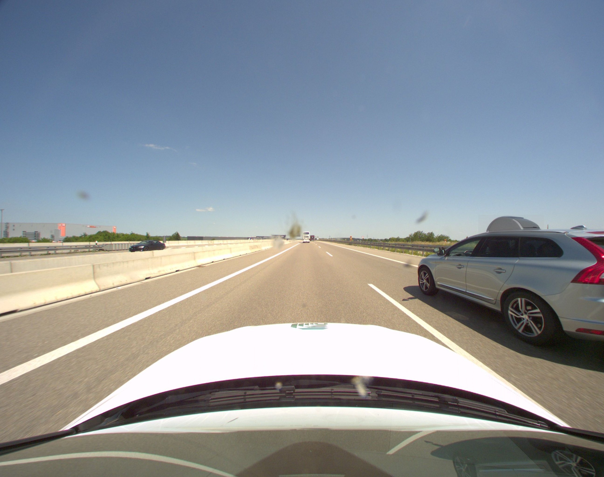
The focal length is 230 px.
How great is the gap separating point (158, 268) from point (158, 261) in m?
0.32

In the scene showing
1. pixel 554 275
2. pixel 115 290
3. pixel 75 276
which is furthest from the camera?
pixel 115 290

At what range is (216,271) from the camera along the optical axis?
35.1 feet

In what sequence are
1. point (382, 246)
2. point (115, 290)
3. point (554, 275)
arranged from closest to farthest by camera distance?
1. point (554, 275)
2. point (115, 290)
3. point (382, 246)

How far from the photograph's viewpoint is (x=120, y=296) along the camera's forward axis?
6.25 metres

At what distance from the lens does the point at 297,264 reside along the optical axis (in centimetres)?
1356

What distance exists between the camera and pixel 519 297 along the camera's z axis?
338 cm

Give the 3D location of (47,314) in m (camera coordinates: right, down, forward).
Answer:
(-5.43, 1.59, 4.73)

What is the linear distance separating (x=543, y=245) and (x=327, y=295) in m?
4.23

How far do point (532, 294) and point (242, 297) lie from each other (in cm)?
564

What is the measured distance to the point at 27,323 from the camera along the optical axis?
424 centimetres

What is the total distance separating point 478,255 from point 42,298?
369 inches

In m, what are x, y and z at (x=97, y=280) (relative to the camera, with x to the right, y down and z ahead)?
(-6.29, 1.30, 6.81)

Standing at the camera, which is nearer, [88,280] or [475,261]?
[475,261]

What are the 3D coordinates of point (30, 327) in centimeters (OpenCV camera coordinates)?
(-489, 158, 400)

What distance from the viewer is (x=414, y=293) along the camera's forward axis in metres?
6.17

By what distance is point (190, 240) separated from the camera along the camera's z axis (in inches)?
2402

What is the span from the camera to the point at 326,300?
18.6ft

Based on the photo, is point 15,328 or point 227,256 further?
point 227,256

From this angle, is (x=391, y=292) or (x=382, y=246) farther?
(x=382, y=246)

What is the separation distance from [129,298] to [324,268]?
305 inches

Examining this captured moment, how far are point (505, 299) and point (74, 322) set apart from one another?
7.58 meters

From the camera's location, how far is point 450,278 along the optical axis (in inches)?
198
